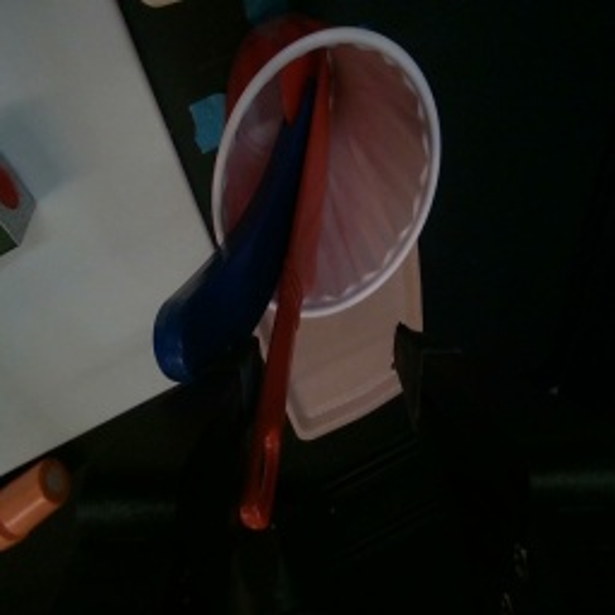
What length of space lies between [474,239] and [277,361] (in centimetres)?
29.1

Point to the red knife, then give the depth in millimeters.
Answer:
[279, 363], 138 millimeters

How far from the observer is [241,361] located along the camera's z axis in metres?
0.122

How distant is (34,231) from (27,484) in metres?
0.177

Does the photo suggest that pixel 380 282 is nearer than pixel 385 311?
Yes

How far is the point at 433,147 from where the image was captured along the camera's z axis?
15.7 cm

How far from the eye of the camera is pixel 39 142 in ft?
0.725

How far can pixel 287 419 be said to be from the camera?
0.406 meters

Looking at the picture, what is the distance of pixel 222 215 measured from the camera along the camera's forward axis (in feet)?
0.504

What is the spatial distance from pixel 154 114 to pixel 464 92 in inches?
8.84

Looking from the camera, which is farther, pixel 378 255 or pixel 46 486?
pixel 46 486

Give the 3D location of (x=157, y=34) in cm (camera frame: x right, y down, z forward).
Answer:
(-8.7, -11.7, 21.3)

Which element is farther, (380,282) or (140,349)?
(140,349)

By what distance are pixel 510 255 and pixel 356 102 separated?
26.6cm

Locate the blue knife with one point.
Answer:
[229,277]

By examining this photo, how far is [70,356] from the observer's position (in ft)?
0.970

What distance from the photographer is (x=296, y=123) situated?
17.9cm

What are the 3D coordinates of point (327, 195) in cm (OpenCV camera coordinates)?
(1.0, -4.9, 21.9)

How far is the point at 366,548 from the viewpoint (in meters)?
0.534
